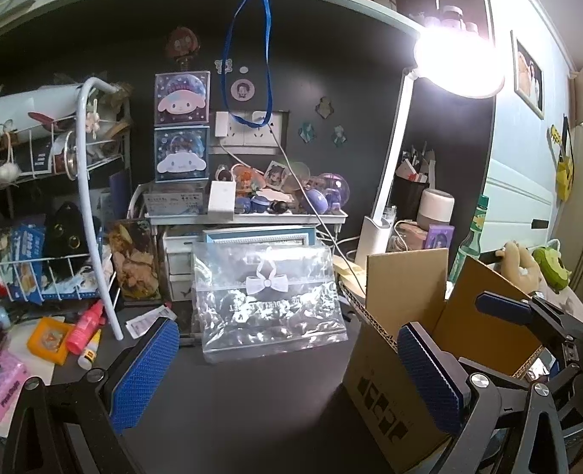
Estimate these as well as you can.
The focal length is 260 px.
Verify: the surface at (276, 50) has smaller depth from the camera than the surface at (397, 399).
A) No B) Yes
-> A) No
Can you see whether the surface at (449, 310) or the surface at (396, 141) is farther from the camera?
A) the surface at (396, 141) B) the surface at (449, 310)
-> A) the surface at (396, 141)
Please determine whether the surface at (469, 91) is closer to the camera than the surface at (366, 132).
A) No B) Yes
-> B) Yes
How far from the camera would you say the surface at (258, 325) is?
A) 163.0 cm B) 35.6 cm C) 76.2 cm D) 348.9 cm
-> B) 35.6 cm
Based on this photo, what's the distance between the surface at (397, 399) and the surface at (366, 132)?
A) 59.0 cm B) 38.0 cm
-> A) 59.0 cm
